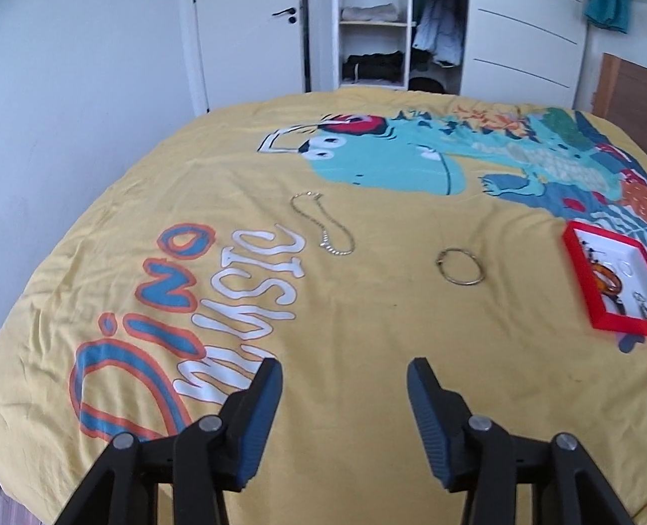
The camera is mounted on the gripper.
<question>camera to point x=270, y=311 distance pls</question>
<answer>roughly 34.6 cm</answer>
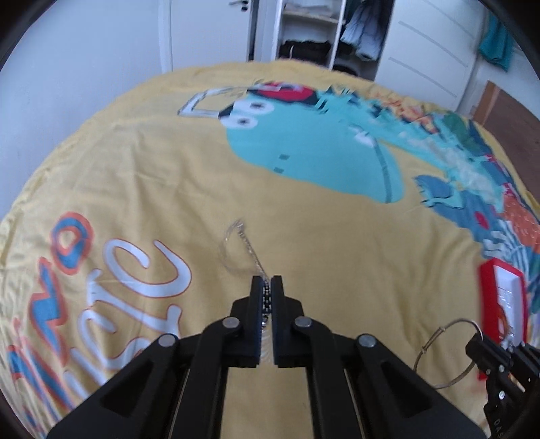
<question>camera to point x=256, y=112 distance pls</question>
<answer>roughly 38.0 cm</answer>
